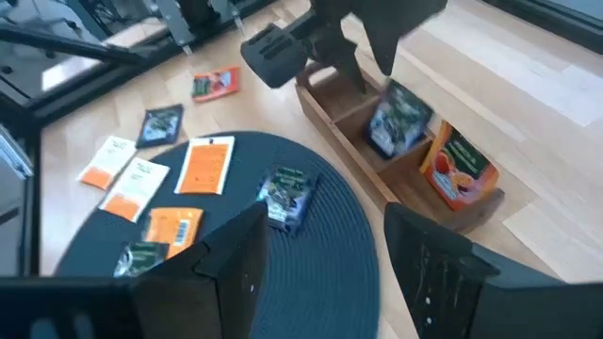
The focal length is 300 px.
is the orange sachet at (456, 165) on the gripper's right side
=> yes
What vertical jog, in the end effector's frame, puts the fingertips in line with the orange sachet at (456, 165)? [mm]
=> down 35
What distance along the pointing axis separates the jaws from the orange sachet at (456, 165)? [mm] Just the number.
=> 157
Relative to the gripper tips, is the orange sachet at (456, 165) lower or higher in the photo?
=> higher
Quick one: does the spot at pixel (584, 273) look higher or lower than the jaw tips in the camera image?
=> lower
